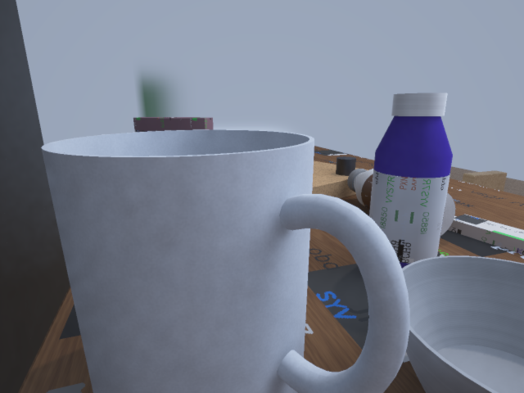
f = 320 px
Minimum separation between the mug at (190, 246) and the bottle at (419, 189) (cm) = 8.2 cm
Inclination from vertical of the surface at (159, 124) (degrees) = 0 deg
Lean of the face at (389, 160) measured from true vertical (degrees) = 0 deg
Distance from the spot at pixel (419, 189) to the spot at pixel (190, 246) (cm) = 15.6 cm
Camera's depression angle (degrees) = 16 deg
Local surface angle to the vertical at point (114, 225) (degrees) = 1 deg
